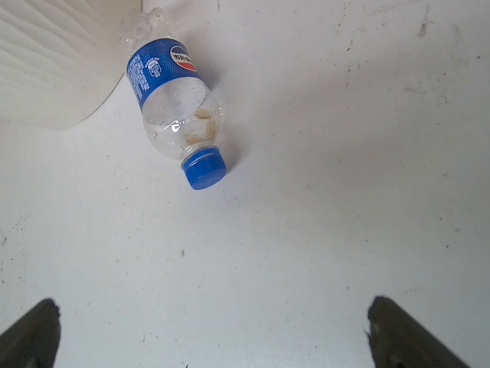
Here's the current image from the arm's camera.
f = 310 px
If the blue cap seen at column 202, row 166 were slid to the blue label, which way would it move in the image, down or up?
up
Looking at this photo, which direction (right or left) should the gripper shift to avoid the blue label?
right
